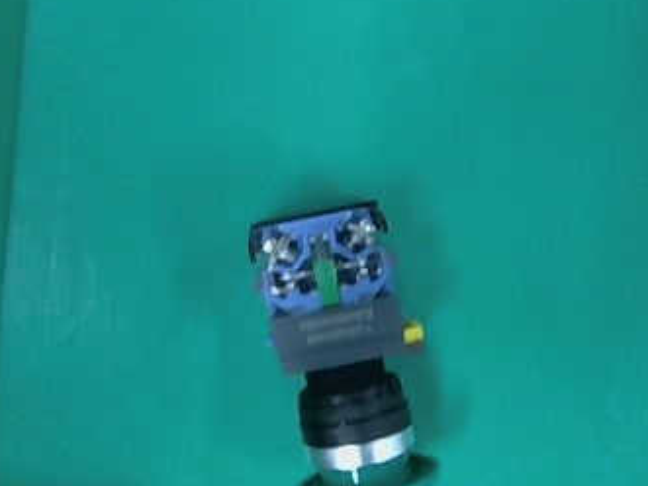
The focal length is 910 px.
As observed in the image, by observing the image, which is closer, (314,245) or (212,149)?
(314,245)

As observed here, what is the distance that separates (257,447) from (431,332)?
0.059 metres

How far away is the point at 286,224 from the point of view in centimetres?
22.4

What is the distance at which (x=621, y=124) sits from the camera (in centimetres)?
25.2

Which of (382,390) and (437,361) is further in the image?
(437,361)

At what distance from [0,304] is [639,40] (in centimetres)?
18.8

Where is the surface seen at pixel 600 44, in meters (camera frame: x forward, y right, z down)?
(0.249, 0.074, -0.053)

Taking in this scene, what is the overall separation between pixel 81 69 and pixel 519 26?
0.388 ft

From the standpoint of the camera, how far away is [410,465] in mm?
236

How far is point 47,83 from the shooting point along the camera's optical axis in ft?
0.801

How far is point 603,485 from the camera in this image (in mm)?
262

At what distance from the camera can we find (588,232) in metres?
0.254

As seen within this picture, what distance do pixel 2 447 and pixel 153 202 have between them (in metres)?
0.082

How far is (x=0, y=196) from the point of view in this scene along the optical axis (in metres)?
0.243

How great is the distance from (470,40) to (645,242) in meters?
0.074

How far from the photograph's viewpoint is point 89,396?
25.3cm

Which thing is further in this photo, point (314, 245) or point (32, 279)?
point (32, 279)

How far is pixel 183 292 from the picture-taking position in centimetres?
25.2

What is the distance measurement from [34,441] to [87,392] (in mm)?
21

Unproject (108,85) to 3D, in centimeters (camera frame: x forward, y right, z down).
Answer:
(24.5, -5.8, -4.2)

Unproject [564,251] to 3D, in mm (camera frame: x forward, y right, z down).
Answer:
(255, 67, 3)
